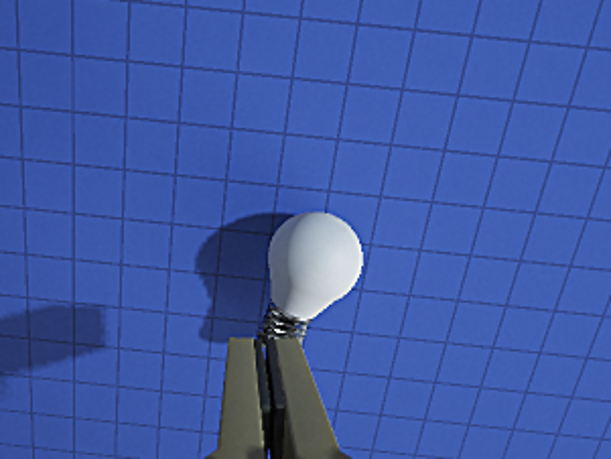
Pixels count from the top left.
Query: What's the as-the-crow-flies distance from pixel (246, 157) to the bulb near (307, 273), in inches?
Result: around 1.9 inches
Query: Say which is more distant from the camera: the bulb near (307, 273) or pixel (443, 139).
Result: pixel (443, 139)
Query: Check which of pixel (232, 258) and pixel (204, 43) is farther from the camera.
Result: pixel (232, 258)
Query: What distance separates pixel (396, 19) from the camera, in inches?
Result: around 6.3 inches
Query: So how far away from us is pixel (246, 157) in this picture, in inches?
Result: around 6.5 inches
Query: What is the depth value of pixel (445, 179), in inches?
Result: around 7.0 inches
Query: Depth reading at pixel (396, 252), in inches?
Result: around 7.3 inches
